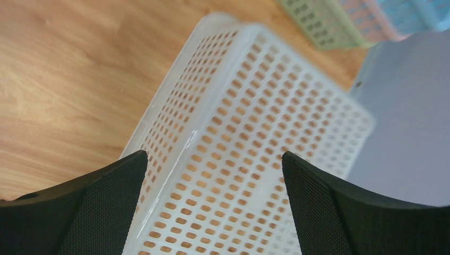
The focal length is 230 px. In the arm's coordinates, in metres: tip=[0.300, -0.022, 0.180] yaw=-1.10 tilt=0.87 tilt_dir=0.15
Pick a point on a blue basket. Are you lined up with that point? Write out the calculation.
Blue basket: at (416, 16)
Going straight down, the gripper lands at: (197, 146)
Offset right in the image ~ 0.195 m
Offset up in the image ~ 0.117 m
Image right, in the arm's axes = (cos(yaw), sin(yaw)) = (cos(-1.10), sin(-1.10)) = (0.454, -0.891)
Image up, in the arm's axes = (-sin(yaw), cos(yaw)) = (0.891, 0.454)
Move = offset right * image right + offset up * image up = 0.195 * (0.454, -0.891) + 0.117 * (0.891, 0.454) = (0.193, -0.121) m
Target = tip + move = (0.300, -0.022) + (0.193, -0.121) = (0.493, -0.143) m
Length of the move = sqrt(0.193**2 + (-0.121)**2) = 0.228 m
Lined up (within 0.02 m)? 0.228 >= 0.02, so no
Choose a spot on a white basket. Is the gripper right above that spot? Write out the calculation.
White basket: at (245, 104)
Going straight down, the gripper lands at: (197, 146)
Offset right in the image ~ 0.049 m
Offset up in the image ~ 0.036 m
Image right, in the arm's axes = (cos(yaw), sin(yaw)) = (cos(-1.10), sin(-1.10)) = (0.454, -0.891)
Image up, in the arm's axes = (-sin(yaw), cos(yaw)) = (0.891, 0.454)
Move = offset right * image right + offset up * image up = 0.049 * (0.454, -0.891) + 0.036 * (0.891, 0.454) = (0.054, -0.027) m
Target = tip + move = (0.300, -0.022) + (0.054, -0.027) = (0.354, -0.049) m
Length of the move = sqrt(0.054**2 + (-0.027)**2) = 0.060 m
Lined up (within 0.02 m)? 0.060 >= 0.02, so no
